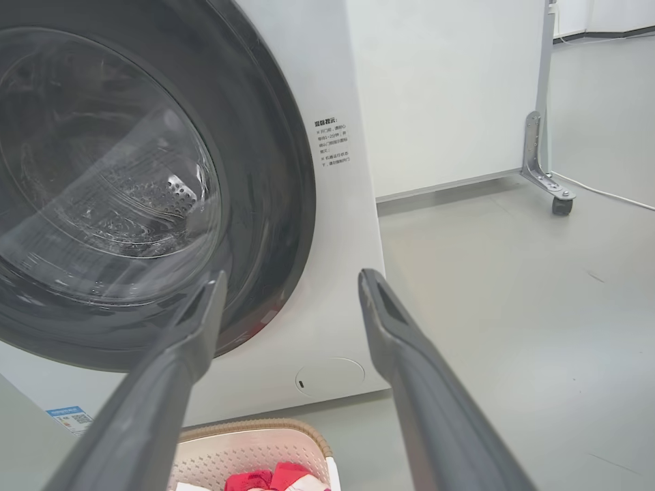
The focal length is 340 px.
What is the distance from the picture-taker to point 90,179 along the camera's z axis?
385 mm

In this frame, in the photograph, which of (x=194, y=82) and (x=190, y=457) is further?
(x=190, y=457)

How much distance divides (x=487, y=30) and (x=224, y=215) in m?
0.860

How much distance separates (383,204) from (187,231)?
842 millimetres

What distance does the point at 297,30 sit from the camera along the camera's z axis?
12.01 inches

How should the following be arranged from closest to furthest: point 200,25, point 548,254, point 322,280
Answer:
point 200,25
point 322,280
point 548,254

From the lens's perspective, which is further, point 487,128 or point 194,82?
point 487,128

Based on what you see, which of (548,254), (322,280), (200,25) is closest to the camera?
(200,25)

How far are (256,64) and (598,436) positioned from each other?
0.640m

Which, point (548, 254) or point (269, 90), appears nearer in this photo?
point (269, 90)

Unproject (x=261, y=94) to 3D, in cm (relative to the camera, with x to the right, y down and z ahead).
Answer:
(-5.9, -13.4, 30.5)

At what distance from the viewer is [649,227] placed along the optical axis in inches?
32.99

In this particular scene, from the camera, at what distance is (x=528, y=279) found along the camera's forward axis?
778 millimetres

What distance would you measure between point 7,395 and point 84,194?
0.849 m

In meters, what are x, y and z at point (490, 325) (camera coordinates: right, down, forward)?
(0.328, 0.162, 0.684)

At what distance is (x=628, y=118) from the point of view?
143.3 cm

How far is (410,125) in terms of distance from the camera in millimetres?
962

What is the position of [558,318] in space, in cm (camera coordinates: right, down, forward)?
(44.9, 14.3, 66.5)

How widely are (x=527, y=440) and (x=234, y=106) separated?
0.585 m

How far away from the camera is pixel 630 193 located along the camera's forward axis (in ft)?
3.199

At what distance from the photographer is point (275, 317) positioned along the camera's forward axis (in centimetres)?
45.3

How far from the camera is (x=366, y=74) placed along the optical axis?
0.886 metres

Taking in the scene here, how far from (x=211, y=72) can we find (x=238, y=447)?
1.535 feet
